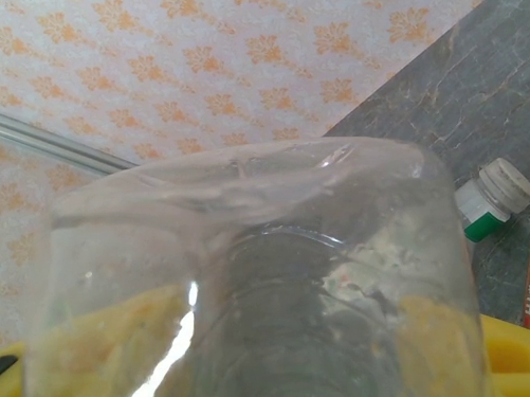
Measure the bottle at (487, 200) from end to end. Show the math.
Actual size ≈ 5.4 cm
Opposite edges: (462, 221), (521, 174)
Size in pixels = √((521 - 462)² + (221 - 174)²) = 75 px
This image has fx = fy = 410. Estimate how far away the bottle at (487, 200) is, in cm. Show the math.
Distance from the camera = focal length · actual size / size in pixels = 410 · 5.4 / 75 = 29.5 cm
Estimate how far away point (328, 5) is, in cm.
49.2
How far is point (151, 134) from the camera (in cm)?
74.1
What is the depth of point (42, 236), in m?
0.71
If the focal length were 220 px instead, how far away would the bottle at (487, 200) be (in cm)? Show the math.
Distance from the camera = focal length · actual size / size in pixels = 220 · 5.4 / 75 = 15.8 cm
